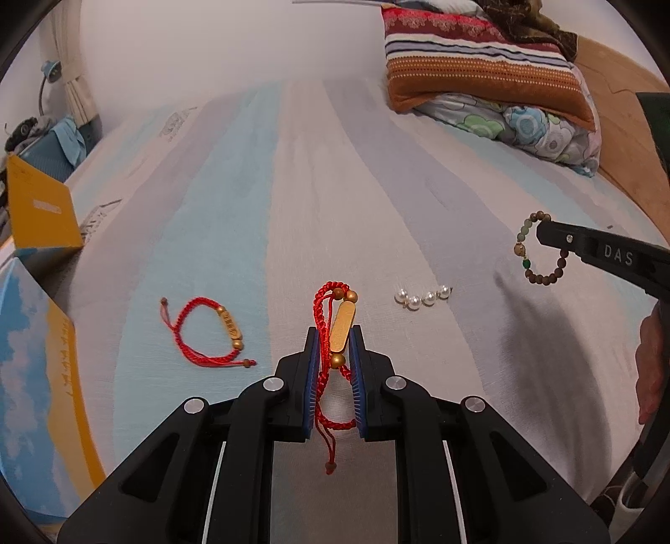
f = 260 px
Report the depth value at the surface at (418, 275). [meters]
0.228 m.
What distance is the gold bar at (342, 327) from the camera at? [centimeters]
12.5 cm.
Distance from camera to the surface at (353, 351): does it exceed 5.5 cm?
Yep.
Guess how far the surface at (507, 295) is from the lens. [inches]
8.4 in.
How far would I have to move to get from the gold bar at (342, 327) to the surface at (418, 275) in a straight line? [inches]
5.1 in.
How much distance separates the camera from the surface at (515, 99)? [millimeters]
453 mm.
